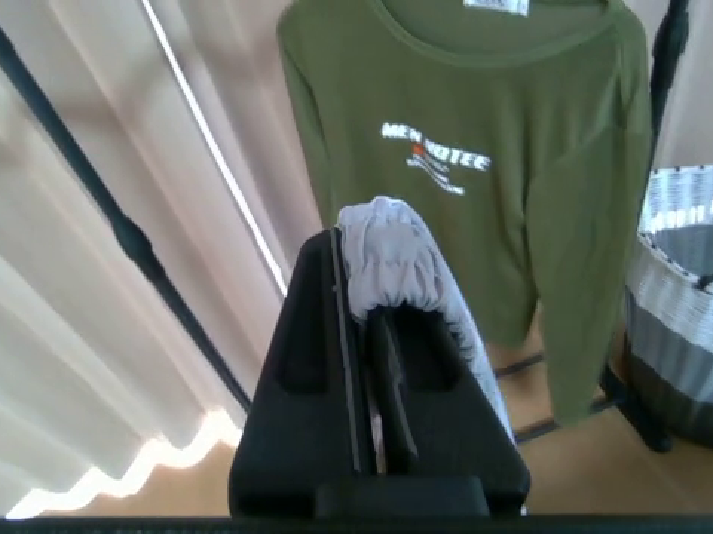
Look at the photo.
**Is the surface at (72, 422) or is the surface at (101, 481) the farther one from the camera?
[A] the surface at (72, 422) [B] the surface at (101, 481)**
[B] the surface at (101, 481)

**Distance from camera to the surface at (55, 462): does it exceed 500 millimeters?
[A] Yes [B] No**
[A] Yes

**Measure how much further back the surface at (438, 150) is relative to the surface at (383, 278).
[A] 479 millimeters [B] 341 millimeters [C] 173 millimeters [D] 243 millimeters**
[A] 479 millimeters

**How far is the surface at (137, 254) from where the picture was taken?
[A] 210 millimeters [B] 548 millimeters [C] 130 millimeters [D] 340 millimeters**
[B] 548 millimeters

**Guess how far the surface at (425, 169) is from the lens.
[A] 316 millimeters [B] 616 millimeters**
[B] 616 millimeters

